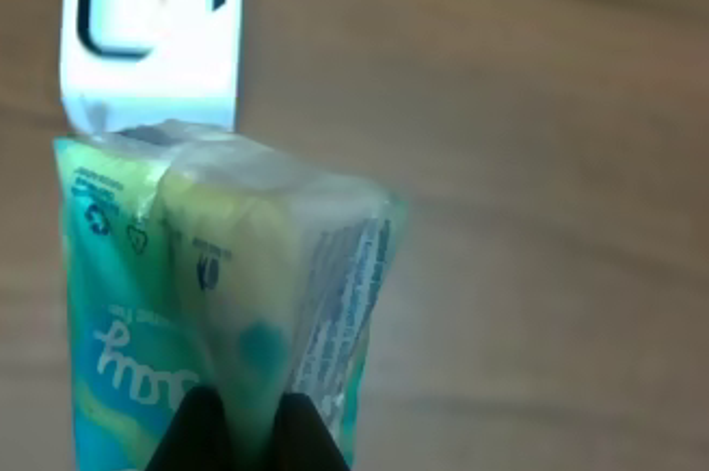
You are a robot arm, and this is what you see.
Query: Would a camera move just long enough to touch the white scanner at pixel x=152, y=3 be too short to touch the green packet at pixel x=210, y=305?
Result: No.
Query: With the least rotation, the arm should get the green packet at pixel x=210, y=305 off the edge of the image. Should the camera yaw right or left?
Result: Right.
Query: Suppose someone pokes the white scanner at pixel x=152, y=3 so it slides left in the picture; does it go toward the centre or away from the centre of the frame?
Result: Away from the centre.
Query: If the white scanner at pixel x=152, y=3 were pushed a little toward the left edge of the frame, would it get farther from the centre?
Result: Yes.
